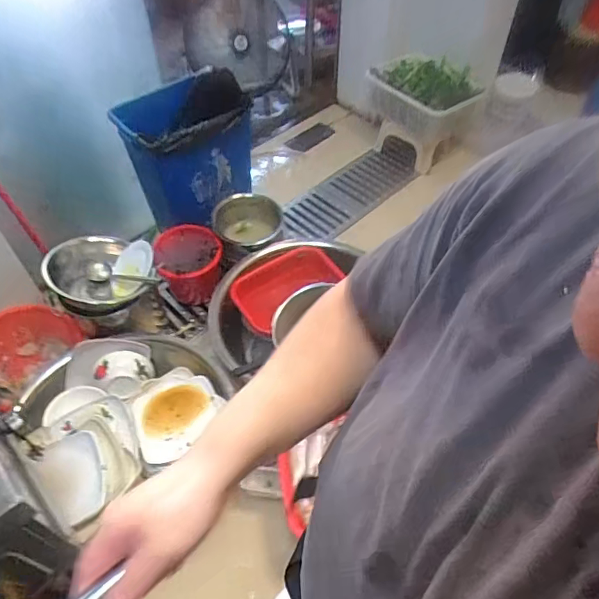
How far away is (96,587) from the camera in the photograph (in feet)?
1.19

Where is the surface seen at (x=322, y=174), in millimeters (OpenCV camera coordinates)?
(133, -710, 2789)

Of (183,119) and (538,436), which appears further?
(183,119)

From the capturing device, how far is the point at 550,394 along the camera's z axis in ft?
0.73

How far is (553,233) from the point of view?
240 mm

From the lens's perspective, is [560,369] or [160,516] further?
[160,516]

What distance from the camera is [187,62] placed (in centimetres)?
208.8

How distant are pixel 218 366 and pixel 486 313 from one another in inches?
49.31

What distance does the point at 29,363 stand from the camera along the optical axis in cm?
164.6

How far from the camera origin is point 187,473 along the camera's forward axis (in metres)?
0.37

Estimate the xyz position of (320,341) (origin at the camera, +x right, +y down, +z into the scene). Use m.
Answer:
(0.019, 0.038, 0.442)

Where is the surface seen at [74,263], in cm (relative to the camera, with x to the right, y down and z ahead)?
(-69.9, -11.3, 152.4)

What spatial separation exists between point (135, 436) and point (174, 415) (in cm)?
11.7

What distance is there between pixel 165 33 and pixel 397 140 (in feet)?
3.36

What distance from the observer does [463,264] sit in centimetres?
28.6

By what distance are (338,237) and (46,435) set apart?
4.498ft

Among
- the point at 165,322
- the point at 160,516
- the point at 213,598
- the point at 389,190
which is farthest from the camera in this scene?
the point at 389,190

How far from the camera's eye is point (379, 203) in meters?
2.26

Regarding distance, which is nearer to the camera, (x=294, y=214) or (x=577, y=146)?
(x=577, y=146)

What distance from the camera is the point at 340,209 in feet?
6.81

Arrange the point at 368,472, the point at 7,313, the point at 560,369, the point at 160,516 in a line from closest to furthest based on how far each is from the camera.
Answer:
the point at 560,369 → the point at 368,472 → the point at 160,516 → the point at 7,313

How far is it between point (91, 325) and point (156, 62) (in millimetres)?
960

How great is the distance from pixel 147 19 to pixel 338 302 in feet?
5.17
